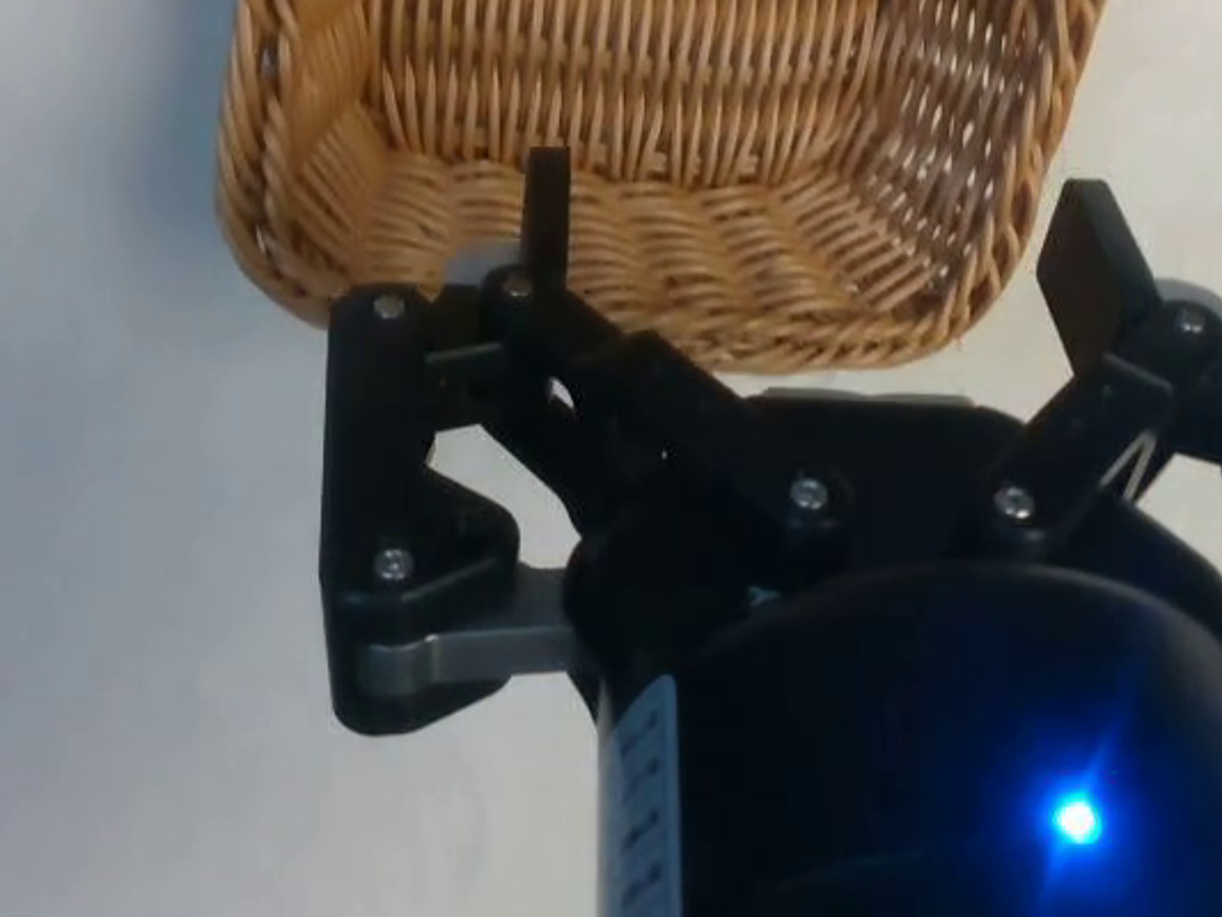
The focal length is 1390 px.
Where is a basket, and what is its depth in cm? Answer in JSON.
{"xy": [663, 264], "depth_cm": 34.5}
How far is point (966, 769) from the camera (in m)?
0.105
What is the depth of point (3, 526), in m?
0.394
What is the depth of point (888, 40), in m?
0.359
